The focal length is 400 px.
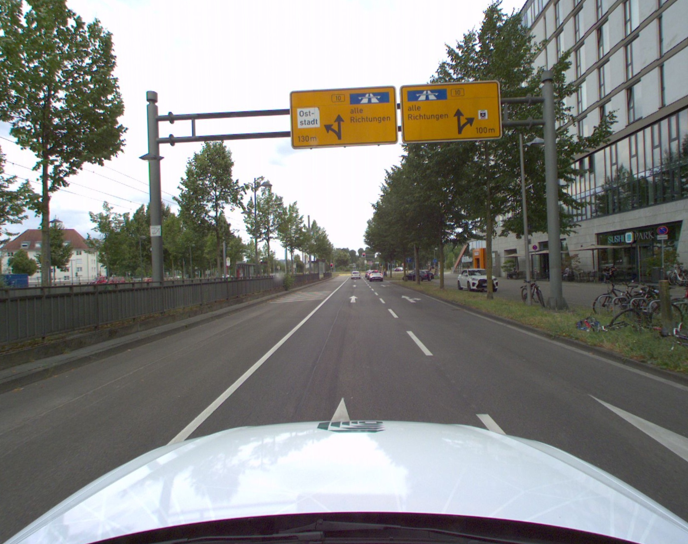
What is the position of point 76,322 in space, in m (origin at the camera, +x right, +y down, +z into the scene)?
(-5.23, 0.98, 7.83)

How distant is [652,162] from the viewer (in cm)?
2576

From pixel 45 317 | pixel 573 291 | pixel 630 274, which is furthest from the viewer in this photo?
pixel 630 274

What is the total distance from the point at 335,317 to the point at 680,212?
22.5 metres

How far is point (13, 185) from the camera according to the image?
1867 centimetres

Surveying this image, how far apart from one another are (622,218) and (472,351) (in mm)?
27401

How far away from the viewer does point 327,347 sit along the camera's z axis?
789 cm

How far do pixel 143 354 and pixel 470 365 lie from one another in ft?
19.8

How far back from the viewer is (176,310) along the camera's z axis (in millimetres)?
12551

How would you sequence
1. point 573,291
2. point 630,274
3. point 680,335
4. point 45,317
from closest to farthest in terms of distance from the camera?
1. point 680,335
2. point 45,317
3. point 573,291
4. point 630,274

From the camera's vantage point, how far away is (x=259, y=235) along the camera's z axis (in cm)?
2747

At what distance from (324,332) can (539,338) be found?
4.94m

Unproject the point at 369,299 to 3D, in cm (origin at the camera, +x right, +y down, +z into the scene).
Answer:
(137, 147, 2185)

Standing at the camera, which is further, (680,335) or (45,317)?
(45,317)

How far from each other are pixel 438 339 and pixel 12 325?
7.76m

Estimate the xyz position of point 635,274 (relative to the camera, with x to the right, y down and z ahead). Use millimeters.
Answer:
(19800, 148, 27143)

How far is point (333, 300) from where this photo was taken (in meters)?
21.2

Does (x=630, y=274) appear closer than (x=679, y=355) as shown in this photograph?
No

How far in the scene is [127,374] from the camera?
6107 mm

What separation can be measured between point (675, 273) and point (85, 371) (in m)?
27.4

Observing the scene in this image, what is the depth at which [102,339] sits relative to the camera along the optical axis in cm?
831

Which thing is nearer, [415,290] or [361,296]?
[361,296]

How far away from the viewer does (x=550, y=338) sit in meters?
8.79
